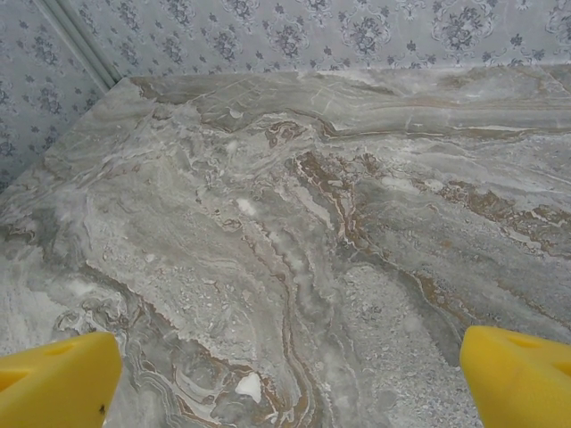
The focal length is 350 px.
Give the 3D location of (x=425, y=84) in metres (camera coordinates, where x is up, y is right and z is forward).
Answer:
(0.156, 0.165, 0.414)

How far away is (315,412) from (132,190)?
34.6 centimetres

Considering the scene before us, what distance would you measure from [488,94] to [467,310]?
0.825 ft

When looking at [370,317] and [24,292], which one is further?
[24,292]

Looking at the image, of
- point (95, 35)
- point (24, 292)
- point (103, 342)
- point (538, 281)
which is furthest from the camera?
point (95, 35)

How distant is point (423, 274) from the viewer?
0.889ft

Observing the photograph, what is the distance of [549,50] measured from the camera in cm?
39.0

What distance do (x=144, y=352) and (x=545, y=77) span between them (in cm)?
48.1

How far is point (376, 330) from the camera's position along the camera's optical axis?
0.837ft

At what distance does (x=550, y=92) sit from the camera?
35.0 cm

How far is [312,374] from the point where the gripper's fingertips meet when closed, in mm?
175

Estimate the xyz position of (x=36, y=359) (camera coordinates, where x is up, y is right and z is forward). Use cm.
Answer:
(-3.1, -5.4, 7.4)

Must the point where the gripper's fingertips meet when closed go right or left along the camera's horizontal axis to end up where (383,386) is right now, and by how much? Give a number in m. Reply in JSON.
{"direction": "right", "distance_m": 0.063}

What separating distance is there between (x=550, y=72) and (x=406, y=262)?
0.914 feet

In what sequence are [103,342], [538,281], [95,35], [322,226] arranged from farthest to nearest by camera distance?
[95,35] > [322,226] > [538,281] > [103,342]

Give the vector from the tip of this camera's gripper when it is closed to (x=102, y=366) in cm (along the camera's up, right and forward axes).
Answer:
(-0.3, -4.7, -0.7)

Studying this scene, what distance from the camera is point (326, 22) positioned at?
1.523 ft

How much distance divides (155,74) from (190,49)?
0.408 feet

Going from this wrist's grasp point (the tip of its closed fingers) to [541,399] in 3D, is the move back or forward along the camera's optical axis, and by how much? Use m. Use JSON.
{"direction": "back", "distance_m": 0.027}

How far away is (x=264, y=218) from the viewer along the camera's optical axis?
13.92 inches

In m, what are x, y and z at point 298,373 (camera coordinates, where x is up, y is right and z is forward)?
(-0.115, 0.008, 0.252)

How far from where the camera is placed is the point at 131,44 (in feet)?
2.091

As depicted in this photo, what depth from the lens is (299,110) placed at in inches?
17.83

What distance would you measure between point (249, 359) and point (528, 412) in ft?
0.737

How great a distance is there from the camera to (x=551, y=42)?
0.383m

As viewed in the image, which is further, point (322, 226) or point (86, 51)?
point (86, 51)
